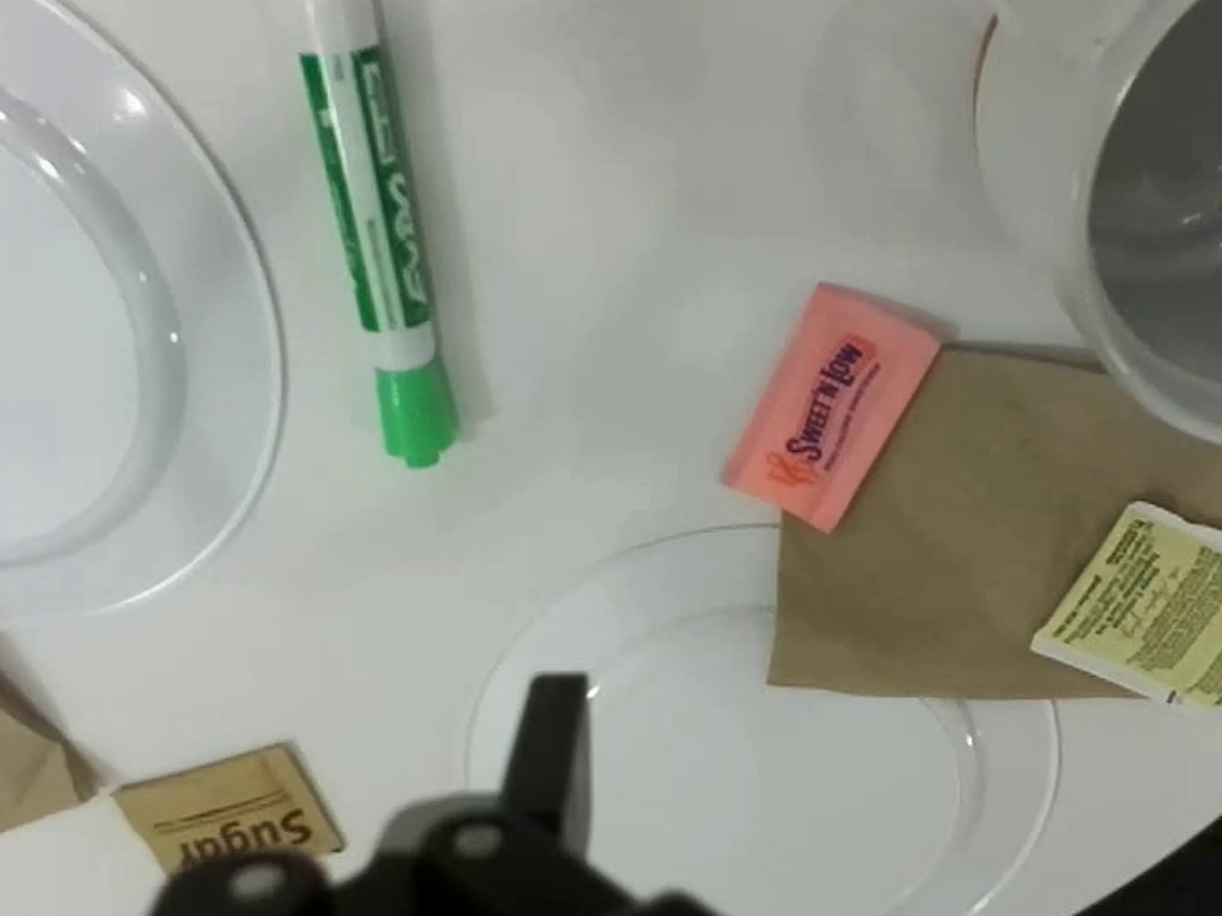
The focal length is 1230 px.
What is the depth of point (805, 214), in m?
0.302
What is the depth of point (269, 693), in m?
0.380
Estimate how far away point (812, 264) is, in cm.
30.9
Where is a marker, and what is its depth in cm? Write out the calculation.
Position in the image: (375, 189)
Edge pixels: (337, 224), (417, 209)
Size in pixels = √((417 − 337)² + (224 − 209)²) = 81 px
Physical size ≈ 1.9 cm
Distance from the camera = focal length × physical size ÷ size in pixels = 1230 × 1.9 ÷ 81 = 28.9 cm
